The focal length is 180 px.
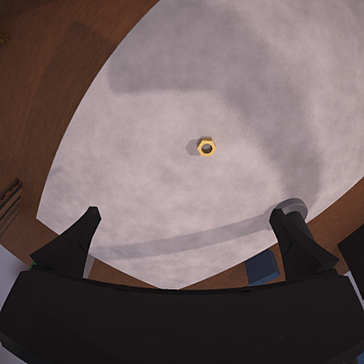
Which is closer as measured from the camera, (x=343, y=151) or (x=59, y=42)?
(x=343, y=151)

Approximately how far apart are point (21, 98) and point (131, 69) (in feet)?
4.866

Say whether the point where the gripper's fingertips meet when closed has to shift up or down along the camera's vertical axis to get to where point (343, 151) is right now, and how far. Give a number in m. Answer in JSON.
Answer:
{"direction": "up", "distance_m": 0.080}

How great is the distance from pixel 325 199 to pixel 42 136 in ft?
5.589

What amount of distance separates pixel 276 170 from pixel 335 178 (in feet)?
0.544

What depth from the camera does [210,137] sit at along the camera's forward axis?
10.85 inches

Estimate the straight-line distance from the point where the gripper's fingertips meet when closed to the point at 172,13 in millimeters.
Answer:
256

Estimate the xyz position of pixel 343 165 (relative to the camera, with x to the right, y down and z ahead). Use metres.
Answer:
(0.343, -0.035, 0.284)

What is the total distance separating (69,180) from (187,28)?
347mm

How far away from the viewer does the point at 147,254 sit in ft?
1.501

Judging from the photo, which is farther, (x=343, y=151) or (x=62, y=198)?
(x=62, y=198)

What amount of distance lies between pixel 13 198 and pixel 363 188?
3.686m

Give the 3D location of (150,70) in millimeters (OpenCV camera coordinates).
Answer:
(-45, -155, 223)

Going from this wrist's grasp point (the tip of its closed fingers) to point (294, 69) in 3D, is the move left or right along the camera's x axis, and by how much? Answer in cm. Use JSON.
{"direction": "right", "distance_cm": 16.7}

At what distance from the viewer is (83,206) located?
14.69 inches

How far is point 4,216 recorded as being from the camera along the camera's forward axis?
4.156 feet

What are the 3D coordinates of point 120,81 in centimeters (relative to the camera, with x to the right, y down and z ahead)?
(-9.0, -14.6, 23.1)

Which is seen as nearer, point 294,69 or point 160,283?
point 294,69

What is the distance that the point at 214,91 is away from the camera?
236 millimetres

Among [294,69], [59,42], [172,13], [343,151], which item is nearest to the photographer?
[172,13]

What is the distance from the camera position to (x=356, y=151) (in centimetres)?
26.3

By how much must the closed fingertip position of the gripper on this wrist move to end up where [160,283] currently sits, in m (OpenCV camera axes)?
(-0.074, 0.326, 0.462)

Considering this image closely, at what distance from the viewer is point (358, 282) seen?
1231 millimetres

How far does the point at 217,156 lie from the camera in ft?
0.964

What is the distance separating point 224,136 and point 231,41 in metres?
0.144

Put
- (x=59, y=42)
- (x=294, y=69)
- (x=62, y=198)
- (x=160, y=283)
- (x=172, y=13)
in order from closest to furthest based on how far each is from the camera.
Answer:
1. (x=172, y=13)
2. (x=294, y=69)
3. (x=62, y=198)
4. (x=160, y=283)
5. (x=59, y=42)

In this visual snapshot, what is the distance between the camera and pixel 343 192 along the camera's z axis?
322 mm
